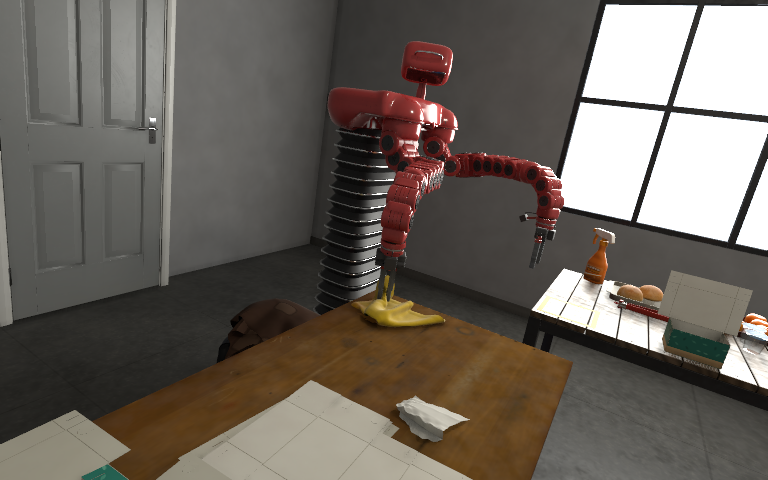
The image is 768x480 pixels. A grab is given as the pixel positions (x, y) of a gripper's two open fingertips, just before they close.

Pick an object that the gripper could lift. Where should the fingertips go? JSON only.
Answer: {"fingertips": [[416, 428], [436, 404]]}

